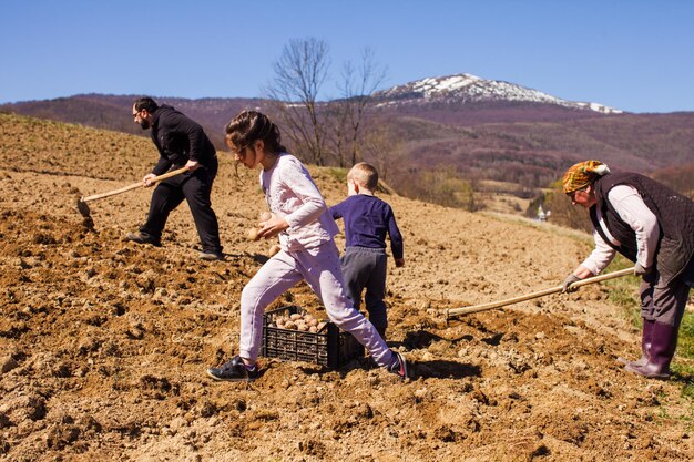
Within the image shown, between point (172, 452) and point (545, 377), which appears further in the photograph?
point (545, 377)

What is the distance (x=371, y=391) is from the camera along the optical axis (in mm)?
4934

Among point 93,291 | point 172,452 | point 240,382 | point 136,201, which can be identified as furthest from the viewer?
point 136,201

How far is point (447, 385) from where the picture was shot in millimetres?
5074

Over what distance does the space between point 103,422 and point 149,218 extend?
432 centimetres

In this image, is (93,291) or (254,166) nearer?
(254,166)

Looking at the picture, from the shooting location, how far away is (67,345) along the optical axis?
5363 mm

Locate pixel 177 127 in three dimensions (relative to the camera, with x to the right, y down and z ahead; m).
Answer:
(-1.89, -1.15, 7.99)

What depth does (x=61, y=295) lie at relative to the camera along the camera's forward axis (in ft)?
20.7

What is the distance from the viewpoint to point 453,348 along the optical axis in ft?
19.5

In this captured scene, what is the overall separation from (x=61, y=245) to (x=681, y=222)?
6.10 meters

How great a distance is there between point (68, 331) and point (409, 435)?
2.90 meters

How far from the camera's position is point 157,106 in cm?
814

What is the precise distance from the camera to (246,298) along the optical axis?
473 centimetres

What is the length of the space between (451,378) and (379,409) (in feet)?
2.64

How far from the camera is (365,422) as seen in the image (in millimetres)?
4496

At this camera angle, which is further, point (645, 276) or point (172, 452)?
point (645, 276)

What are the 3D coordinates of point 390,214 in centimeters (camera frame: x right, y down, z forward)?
(36, -14, 582)

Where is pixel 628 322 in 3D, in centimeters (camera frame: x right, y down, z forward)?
(312, 102, 793)

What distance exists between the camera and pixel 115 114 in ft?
259

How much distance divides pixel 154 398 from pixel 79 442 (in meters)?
0.67

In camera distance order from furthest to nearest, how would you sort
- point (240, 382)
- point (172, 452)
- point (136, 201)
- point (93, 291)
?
1. point (136, 201)
2. point (93, 291)
3. point (240, 382)
4. point (172, 452)

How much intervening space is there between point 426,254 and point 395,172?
29.3 metres
